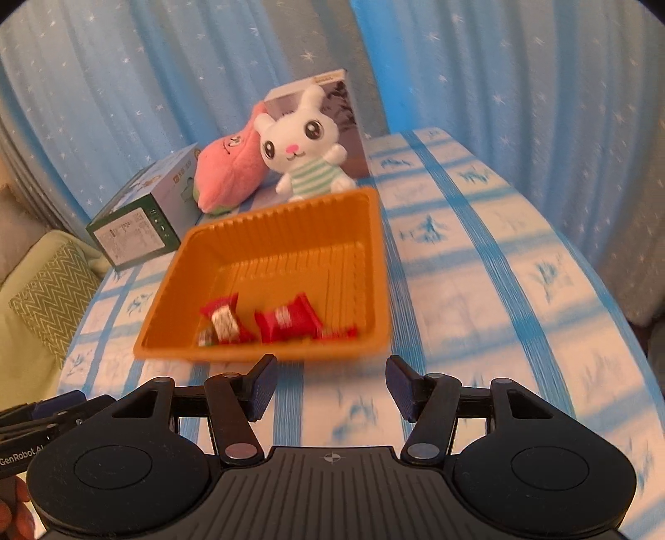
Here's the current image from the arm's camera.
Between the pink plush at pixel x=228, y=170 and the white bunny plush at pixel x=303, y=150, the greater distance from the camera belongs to the pink plush.
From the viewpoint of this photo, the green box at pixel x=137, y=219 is 487 mm away.
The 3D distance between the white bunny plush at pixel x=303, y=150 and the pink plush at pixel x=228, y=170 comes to 174 mm.
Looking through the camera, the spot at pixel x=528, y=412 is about 70 mm away.
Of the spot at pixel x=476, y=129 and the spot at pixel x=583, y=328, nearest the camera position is the spot at pixel x=583, y=328.
